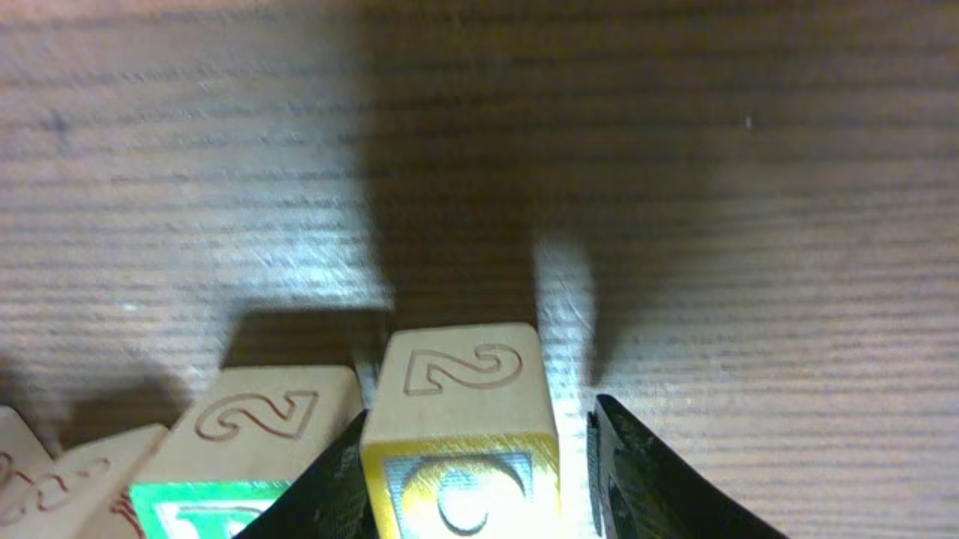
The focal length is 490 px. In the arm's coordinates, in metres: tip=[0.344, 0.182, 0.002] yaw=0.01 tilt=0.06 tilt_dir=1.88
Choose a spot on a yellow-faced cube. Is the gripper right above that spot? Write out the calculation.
Yellow-faced cube: pixel (460, 448)
Going straight down, the gripper lands at: (473, 445)
Offset right in the image ≈ -0.001 m
Offset up in the image ≈ 0.016 m
Image right, in the arm's axes = (cos(yaw), sin(yaw)) = (cos(0.01), sin(0.01)) = (1.000, 0.010)
Image up, in the arm's axes = (-sin(yaw), cos(yaw)) = (-0.010, 1.000)
Move = offset right × image right + offset up × image up = -0.001 × (1.000, 0.010) + 0.016 × (-0.010, 1.000) = (-0.001, 0.016) m
New position = tip + move = (0.344, 0.182) + (-0.001, 0.016) = (0.343, 0.198) m
Length of the move = √((-0.001)² + 0.016²) = 0.016 m
Lined up (within 0.02 m)? 0.016 < 0.02, so yes
